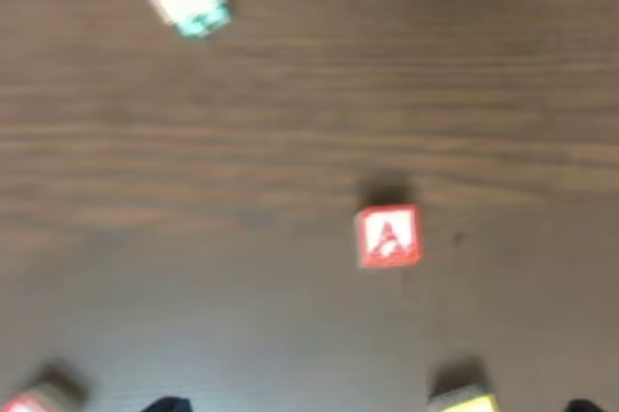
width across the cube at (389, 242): 33 mm.
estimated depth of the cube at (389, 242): 327 mm.
